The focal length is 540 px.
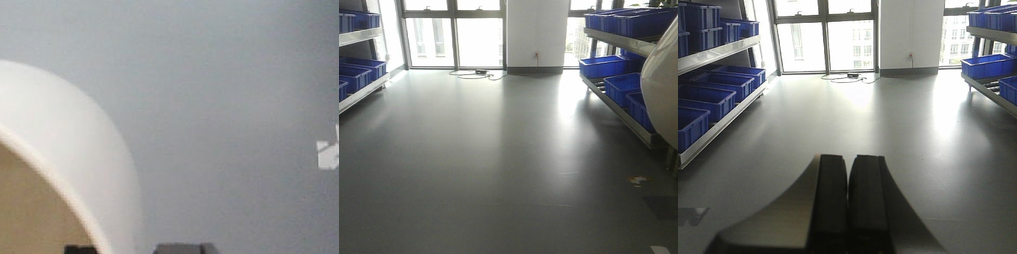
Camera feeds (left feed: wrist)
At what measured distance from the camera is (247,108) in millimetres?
1419

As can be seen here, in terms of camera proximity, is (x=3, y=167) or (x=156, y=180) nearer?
(x=3, y=167)

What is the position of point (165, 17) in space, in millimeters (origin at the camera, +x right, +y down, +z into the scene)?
(-13, -315, 1553)

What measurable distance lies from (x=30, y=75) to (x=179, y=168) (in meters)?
1.218

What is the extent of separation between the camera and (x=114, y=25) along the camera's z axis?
5.006 feet

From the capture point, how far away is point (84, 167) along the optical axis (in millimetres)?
104

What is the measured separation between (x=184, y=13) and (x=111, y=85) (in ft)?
1.012

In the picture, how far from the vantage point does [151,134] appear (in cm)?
138.9

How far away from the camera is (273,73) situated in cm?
147.1

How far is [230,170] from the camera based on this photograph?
1331 mm

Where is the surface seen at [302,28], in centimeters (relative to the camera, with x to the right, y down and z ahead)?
(37.0, -27.4, 154.2)

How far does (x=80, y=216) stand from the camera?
0.088 metres

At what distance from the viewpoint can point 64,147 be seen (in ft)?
0.334

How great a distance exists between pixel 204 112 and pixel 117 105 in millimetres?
229

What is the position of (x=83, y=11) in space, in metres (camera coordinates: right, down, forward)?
(-0.246, -0.331, 1.541)

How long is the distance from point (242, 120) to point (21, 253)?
1.257 meters

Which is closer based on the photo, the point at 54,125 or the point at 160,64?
the point at 54,125

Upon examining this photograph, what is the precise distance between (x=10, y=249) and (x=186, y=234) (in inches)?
43.42

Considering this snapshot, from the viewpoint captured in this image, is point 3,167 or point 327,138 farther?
point 327,138

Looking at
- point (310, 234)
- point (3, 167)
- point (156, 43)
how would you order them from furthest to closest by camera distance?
point (156, 43) → point (310, 234) → point (3, 167)

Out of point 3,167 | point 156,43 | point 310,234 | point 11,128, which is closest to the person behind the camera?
point 11,128

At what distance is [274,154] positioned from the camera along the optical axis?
134.5cm
